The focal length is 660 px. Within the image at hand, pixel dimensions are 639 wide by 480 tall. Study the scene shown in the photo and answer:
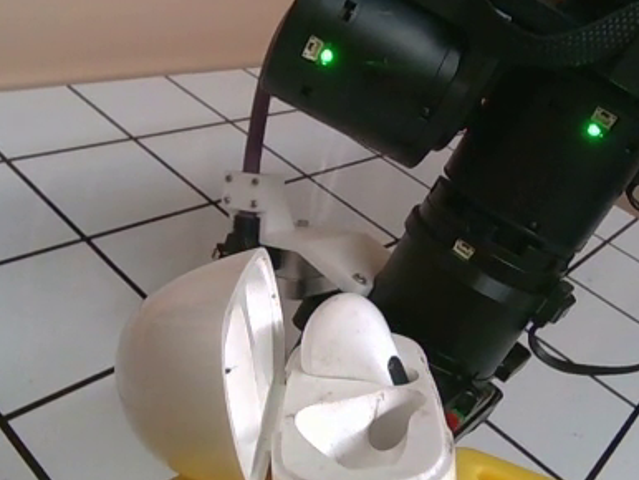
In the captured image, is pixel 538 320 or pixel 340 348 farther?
pixel 538 320

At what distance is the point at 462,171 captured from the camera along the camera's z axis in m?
0.22

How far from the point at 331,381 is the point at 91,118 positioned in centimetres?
49.8

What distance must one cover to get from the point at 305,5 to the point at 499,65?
2.44 inches

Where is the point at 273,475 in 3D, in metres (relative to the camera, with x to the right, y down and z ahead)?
(-0.005, 0.025, 0.069)

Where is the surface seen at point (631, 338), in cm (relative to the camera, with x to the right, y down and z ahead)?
(22.8, 7.2, 46.7)

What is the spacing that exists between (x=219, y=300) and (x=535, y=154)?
15.4cm

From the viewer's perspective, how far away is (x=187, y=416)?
0.07 meters

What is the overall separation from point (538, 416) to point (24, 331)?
0.28 metres

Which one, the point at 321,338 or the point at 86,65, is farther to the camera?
the point at 86,65

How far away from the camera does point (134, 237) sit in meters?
0.42

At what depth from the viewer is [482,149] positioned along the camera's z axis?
8.42 inches

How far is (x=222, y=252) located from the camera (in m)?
0.28

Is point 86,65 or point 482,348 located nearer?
point 482,348

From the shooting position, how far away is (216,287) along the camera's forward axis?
77 mm

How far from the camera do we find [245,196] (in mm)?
265

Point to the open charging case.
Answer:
[366, 479]

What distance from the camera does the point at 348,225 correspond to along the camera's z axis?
1.631 feet
